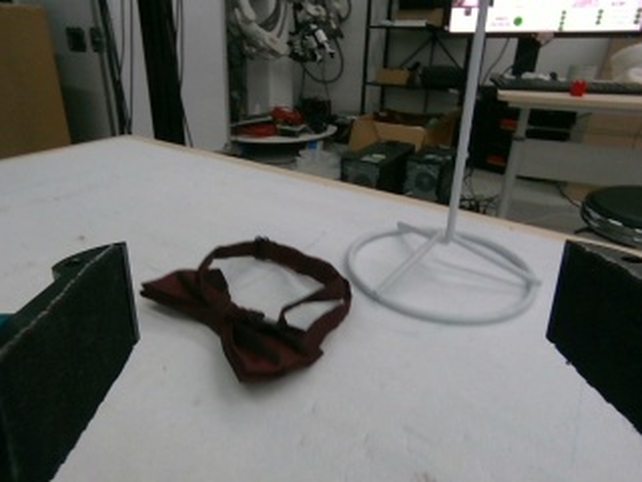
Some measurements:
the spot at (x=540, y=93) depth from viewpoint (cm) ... 132.6
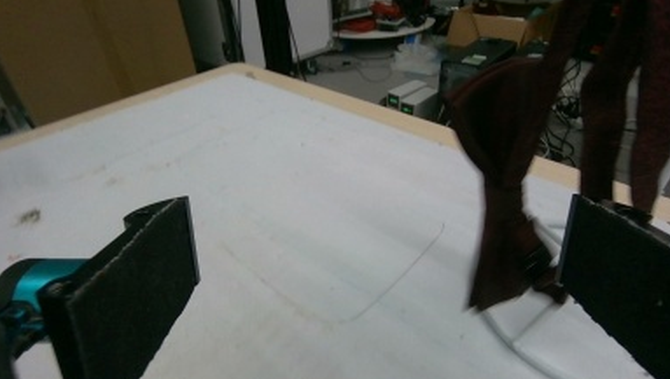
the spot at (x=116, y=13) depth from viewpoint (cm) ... 162.2
